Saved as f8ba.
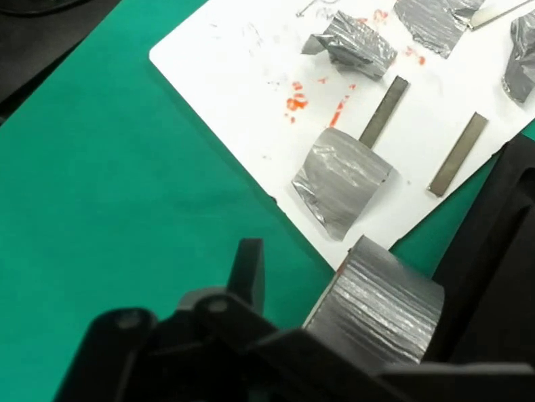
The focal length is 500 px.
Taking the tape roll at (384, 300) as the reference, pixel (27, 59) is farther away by 18.6 cm.
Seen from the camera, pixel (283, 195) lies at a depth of 32.1 cm.
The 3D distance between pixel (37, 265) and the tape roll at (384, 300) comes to 23.4 cm.
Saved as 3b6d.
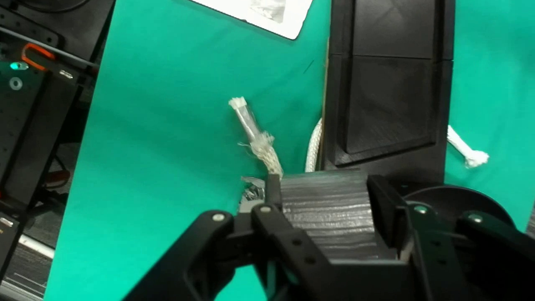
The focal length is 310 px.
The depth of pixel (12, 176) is 48.0 cm.
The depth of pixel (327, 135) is 37.7 cm.
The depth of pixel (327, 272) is 8.2 cm.
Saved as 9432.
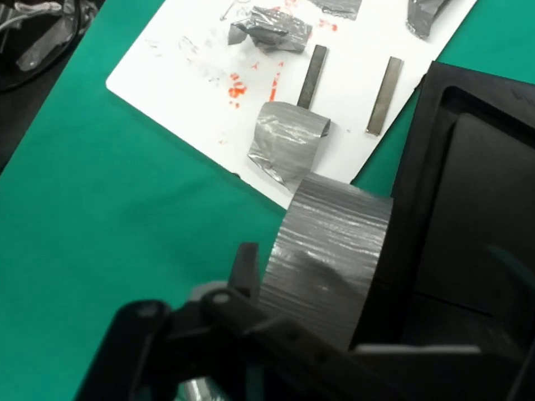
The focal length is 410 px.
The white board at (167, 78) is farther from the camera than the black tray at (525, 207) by 7.7 cm.
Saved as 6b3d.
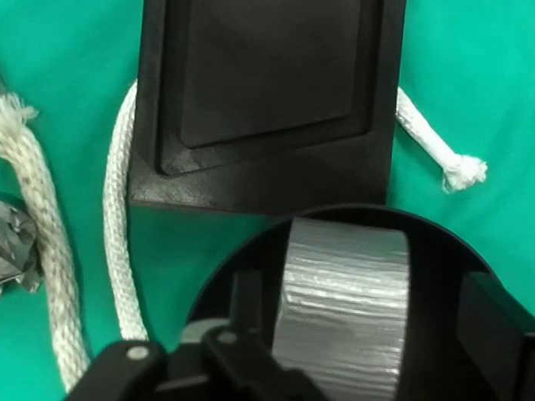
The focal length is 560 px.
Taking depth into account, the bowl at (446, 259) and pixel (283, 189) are 9.6 cm apart.
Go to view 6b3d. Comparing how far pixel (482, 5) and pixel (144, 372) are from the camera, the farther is pixel (482, 5).
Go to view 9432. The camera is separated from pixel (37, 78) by 40.2 cm.
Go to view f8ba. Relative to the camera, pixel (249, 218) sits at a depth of 32.6 cm.
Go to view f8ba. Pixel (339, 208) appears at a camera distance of 30.8 cm.
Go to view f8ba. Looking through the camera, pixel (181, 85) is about 33.7 cm away.
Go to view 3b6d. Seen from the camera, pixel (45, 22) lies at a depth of 45.9 cm.
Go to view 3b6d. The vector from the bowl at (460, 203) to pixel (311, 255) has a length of 32.1 cm.
